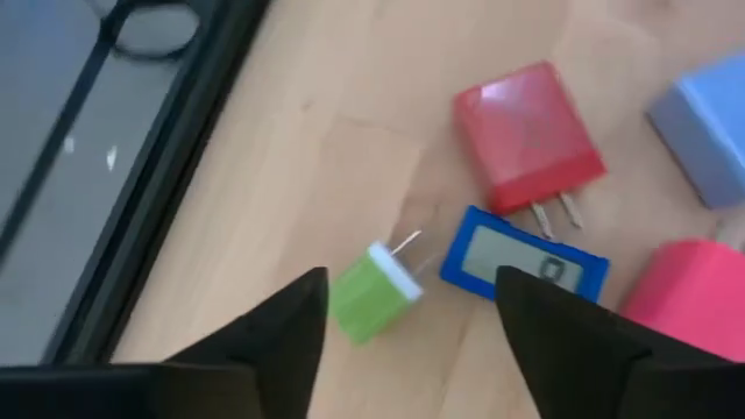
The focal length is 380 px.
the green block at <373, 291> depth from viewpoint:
14.5 centimeters
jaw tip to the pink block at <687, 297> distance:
10.0 centimeters
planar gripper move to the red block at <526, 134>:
right by 5.0 centimeters, up by 3.4 centimeters
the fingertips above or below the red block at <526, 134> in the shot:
below
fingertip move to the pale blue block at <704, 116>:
right by 12.0 centimeters, up by 4.1 centimeters, forward by 5.6 centimeters
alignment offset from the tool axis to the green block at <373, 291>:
left by 1.1 centimeters, down by 2.2 centimeters
